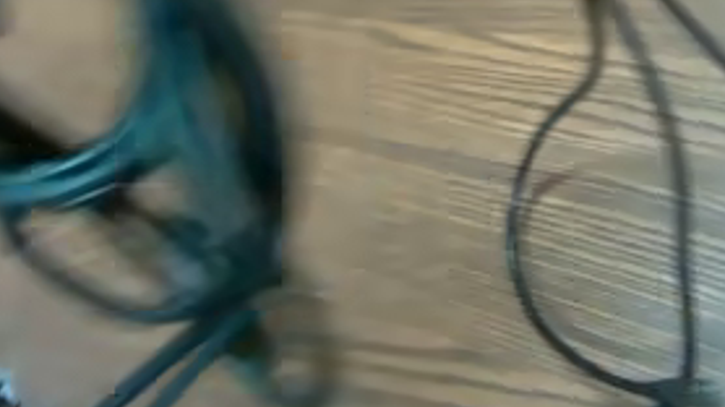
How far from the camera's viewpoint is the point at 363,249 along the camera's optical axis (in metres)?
0.444

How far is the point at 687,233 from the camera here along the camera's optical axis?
0.356 meters

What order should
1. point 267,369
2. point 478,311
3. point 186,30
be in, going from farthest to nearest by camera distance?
point 267,369
point 478,311
point 186,30

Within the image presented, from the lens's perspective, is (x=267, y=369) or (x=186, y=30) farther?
(x=267, y=369)

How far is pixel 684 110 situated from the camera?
377 mm

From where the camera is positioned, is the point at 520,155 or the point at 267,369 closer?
the point at 520,155

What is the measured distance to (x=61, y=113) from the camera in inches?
24.99

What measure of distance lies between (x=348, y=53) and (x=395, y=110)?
0.059 m

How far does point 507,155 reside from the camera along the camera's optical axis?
41.9cm

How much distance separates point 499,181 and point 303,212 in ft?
0.383

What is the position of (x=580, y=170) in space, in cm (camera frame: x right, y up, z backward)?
(10.4, 1.6, -39.4)

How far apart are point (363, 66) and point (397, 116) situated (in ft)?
0.152

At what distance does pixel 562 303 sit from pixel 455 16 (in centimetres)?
18.3

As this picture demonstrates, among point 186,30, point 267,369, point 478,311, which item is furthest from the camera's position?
point 267,369

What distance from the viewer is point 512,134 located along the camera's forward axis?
422 mm

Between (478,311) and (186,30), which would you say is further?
(478,311)

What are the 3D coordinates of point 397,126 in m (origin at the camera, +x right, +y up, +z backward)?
(0.020, 0.043, -0.463)

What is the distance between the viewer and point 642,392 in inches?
13.50

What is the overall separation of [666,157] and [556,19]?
10.4 centimetres

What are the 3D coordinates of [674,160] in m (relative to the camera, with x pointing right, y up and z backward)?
(0.141, 0.019, -0.371)

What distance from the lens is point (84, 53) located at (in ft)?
2.137

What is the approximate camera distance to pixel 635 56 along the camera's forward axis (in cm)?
40.1

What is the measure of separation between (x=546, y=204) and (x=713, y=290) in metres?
0.087
